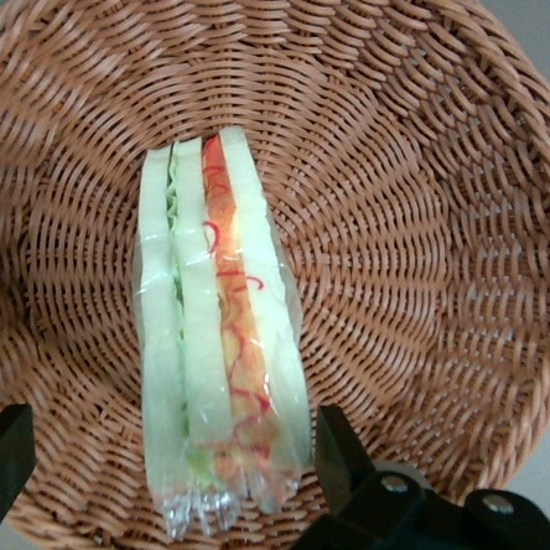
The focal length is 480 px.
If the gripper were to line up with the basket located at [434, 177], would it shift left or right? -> Right
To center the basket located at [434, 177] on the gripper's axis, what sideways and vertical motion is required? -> Right by 4.9 inches / up by 3.1 inches
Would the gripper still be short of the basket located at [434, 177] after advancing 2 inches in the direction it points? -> Yes
